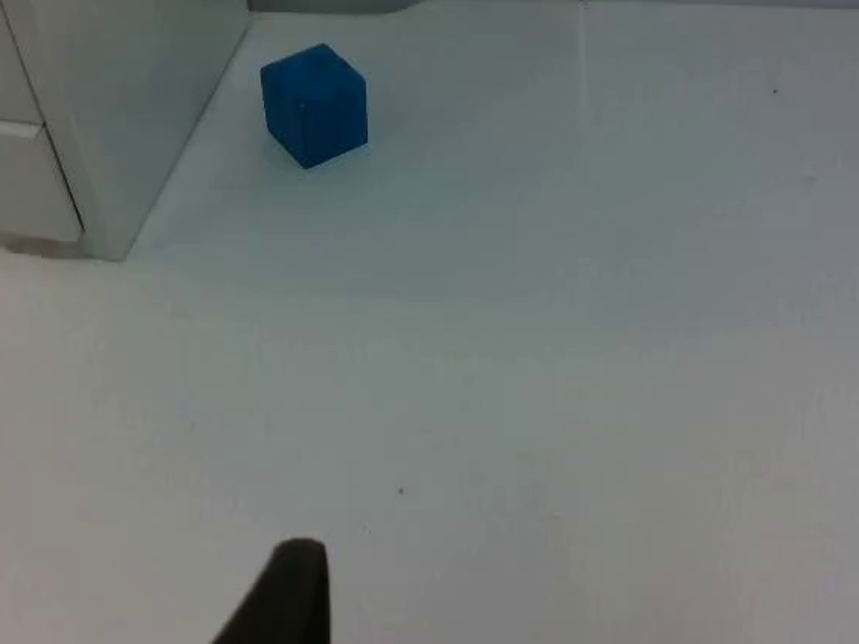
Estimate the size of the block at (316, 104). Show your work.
Real size: about 6.9 cm
Edge pixels: (296, 54), (337, 156)
Size in the image = sqrt((337 - 296)^2 + (156 - 54)^2) = 110 px
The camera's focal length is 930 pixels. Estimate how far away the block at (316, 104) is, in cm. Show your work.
Depth = focal length * real size / size in the image = 930 * 6.9 / 110 = 58.3 cm
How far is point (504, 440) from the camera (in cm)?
45.9
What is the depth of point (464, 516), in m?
0.434
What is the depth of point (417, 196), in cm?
57.6
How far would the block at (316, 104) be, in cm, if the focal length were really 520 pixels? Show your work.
Depth = focal length * real size / size in the image = 520 * 6.9 / 110 = 32.6 cm
